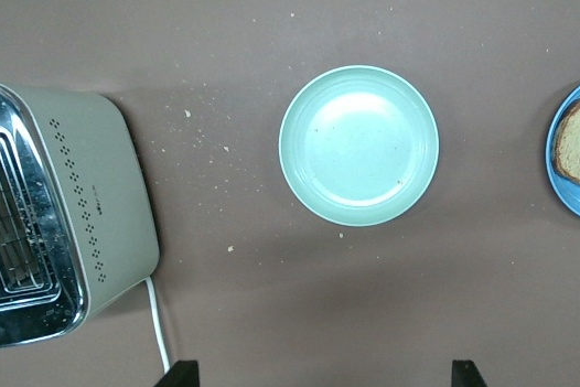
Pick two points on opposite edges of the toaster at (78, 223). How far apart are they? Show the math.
Actual size ≈ 24.9 cm
Opposite edges: (78, 93), (78, 326)
Size in the image = 326 - 93 = 233 px
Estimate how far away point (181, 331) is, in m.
0.598
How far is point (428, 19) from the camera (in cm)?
52.3
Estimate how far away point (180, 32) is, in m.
0.525
